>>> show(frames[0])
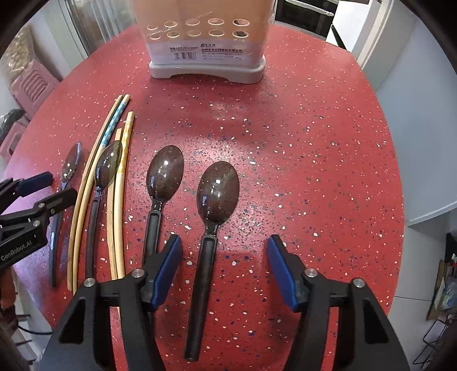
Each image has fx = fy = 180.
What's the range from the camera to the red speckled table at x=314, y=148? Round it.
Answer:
It's 15 cm away.
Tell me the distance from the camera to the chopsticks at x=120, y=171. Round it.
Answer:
14 cm or so.
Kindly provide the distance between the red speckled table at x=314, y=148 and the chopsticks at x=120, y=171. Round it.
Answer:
About 19 cm.
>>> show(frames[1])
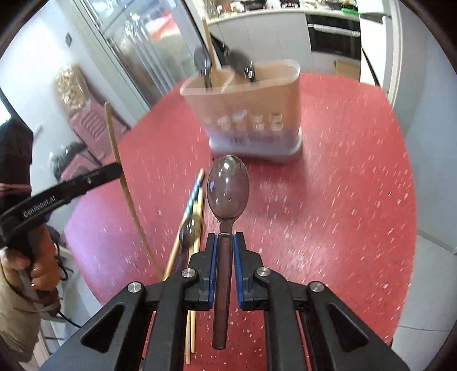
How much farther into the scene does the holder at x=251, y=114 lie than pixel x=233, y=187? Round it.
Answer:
The gap is 8 cm.
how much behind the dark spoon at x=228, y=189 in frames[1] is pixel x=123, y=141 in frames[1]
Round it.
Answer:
Around 38 cm, I think.
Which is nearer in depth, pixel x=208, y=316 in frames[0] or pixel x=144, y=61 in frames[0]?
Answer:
Pixel x=208, y=316 in frames[0], I think.
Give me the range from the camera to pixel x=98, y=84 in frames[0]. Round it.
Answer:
About 21 cm from the camera.
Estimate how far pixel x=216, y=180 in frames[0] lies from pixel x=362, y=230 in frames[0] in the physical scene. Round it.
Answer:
Straight line: 15 cm.
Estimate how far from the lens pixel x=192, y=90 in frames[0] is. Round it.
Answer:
Approximately 18 cm.
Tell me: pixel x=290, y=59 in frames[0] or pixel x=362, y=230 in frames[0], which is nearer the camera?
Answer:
Pixel x=362, y=230 in frames[0] is nearer.
